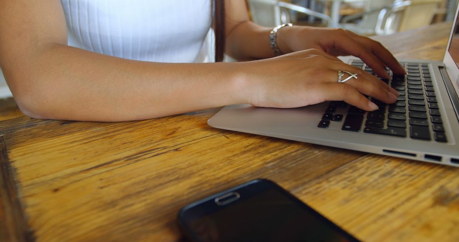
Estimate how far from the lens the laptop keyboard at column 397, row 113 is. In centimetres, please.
41.0 centimetres
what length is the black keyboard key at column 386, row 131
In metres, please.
0.038 metres
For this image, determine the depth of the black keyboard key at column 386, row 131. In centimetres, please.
37.4 centimetres
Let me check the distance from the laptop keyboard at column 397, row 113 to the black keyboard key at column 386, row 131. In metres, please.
0.047 metres
